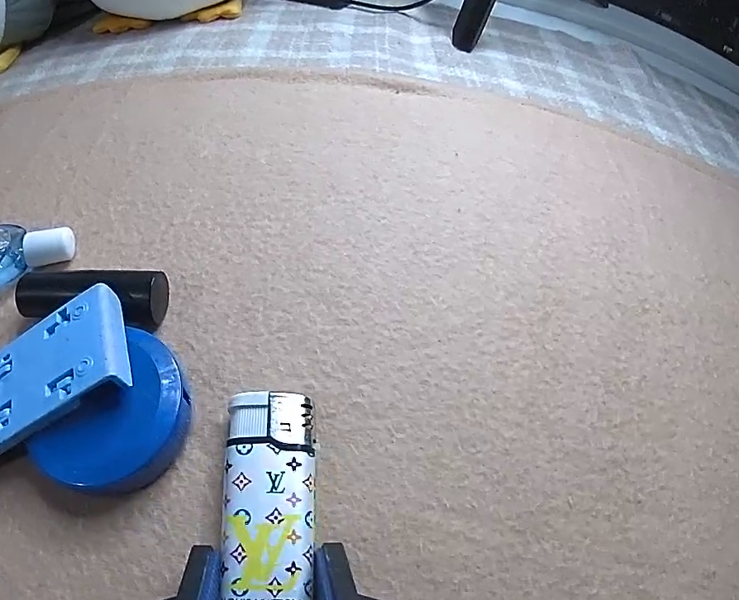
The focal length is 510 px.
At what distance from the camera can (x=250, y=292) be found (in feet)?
0.537

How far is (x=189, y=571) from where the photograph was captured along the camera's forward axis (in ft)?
0.291

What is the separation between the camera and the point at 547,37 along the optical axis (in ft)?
1.092

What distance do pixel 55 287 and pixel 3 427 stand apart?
50mm

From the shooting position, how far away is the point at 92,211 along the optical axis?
184 mm

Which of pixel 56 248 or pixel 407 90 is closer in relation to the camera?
pixel 56 248

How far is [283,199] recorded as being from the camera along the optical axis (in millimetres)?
191

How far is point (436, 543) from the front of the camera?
0.123 m

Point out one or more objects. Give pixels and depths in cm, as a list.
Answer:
- felt-covered counter (511, 350): 16.1 cm

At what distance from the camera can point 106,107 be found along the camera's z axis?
0.758 feet

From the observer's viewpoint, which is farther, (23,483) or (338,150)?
(338,150)

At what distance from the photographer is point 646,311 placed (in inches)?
7.10

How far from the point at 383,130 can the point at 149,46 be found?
175 mm

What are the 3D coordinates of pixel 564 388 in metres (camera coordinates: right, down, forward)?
(0.063, 0.025, 0.155)

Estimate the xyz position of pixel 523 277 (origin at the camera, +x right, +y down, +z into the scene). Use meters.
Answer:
(0.056, -0.010, 0.180)

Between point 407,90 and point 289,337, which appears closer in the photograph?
point 289,337

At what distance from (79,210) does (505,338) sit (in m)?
0.169

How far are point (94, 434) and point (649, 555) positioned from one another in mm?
166
